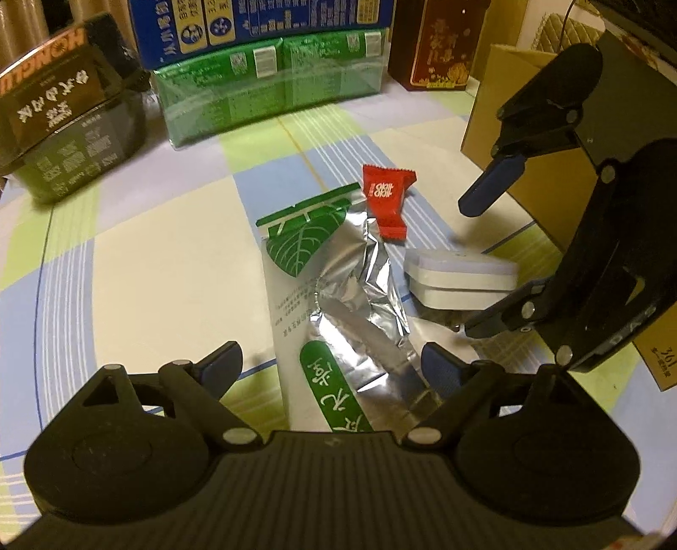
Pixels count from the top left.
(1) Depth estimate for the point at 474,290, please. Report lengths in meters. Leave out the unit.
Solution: 0.160
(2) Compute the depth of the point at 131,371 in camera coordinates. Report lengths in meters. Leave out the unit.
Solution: 0.167
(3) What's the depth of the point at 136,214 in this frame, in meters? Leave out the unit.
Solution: 0.239
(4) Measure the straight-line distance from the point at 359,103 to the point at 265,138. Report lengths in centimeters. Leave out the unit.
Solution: 13.1
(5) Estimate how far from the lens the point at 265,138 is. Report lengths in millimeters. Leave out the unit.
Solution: 297
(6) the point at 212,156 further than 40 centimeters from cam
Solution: no
